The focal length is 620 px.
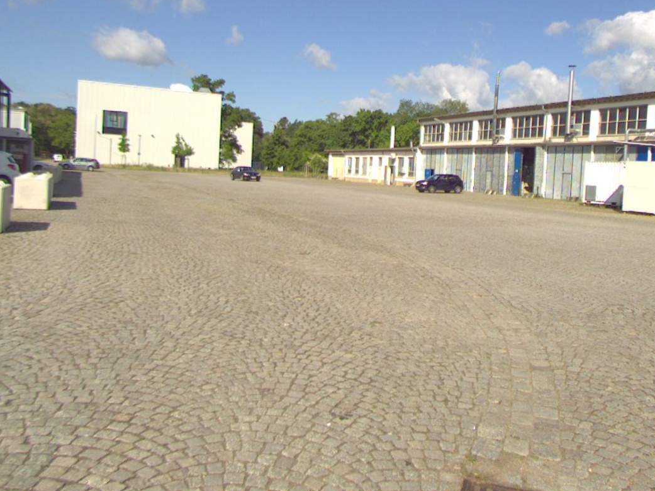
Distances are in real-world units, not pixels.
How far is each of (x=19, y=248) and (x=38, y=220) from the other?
470 cm

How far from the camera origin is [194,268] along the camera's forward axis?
28.8 ft

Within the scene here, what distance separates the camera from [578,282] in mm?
8903

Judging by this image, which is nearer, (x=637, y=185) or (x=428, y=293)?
(x=428, y=293)

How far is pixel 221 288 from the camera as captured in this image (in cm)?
763

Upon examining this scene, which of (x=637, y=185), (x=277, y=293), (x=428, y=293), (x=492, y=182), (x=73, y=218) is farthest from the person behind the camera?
(x=492, y=182)

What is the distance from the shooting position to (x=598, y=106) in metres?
43.8

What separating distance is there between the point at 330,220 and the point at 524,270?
9811 mm

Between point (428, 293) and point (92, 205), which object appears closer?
point (428, 293)

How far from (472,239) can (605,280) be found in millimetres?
5501

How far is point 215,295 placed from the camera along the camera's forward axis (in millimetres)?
7071

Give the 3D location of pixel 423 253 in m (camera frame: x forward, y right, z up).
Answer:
(11.92, 1.84, -0.15)

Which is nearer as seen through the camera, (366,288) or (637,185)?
(366,288)

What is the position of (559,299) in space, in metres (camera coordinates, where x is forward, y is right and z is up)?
(7.66, 2.86, -0.64)

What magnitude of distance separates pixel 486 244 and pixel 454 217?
26.4ft

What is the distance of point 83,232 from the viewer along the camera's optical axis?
40.3 ft

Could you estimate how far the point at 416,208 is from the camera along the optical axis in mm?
26006

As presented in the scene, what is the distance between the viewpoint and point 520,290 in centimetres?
829

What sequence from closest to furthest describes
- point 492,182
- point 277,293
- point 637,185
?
point 277,293
point 637,185
point 492,182

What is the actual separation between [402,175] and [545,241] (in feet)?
187

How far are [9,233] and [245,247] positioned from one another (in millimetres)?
4144

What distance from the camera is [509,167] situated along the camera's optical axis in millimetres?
53506

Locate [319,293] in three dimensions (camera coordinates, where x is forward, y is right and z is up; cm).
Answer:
(759, -8, -55)
